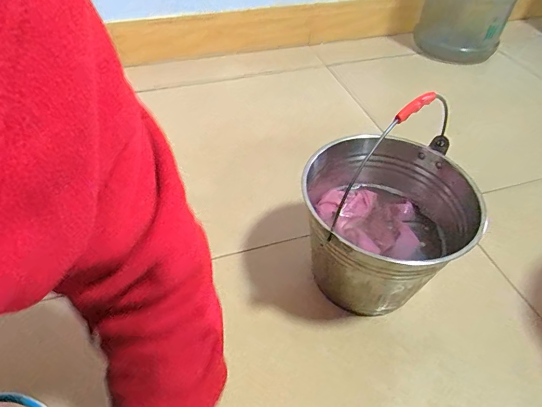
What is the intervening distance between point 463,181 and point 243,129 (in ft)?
1.95

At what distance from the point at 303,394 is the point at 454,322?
275 mm

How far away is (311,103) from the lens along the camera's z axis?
1100 mm

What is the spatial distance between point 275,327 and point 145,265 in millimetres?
364

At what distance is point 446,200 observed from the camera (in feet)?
1.94

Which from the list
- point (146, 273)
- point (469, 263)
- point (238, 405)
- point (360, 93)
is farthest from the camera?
point (360, 93)

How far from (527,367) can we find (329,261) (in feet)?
1.13

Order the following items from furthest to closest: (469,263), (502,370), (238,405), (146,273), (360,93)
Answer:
1. (360,93)
2. (469,263)
3. (502,370)
4. (238,405)
5. (146,273)

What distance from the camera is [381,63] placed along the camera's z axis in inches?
45.40

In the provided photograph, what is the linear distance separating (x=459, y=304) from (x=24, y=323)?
67.6 cm

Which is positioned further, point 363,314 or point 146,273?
point 363,314

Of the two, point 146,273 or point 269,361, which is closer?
point 146,273

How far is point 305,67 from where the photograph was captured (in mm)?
1199

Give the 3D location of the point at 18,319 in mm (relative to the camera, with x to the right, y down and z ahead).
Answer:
(-368, 168, 559)

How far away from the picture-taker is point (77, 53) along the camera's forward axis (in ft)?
0.56

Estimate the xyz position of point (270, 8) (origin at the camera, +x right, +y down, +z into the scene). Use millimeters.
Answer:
(-1, -622, 1222)

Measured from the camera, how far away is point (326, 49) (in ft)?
3.81

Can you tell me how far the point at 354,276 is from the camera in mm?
520

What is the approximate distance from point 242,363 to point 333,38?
101.3 cm

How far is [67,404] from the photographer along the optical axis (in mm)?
520

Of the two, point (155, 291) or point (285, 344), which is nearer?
point (155, 291)

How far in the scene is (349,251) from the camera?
48.4 centimetres

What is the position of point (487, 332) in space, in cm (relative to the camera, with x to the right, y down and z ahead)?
(34.5, 20.5, 61.1)
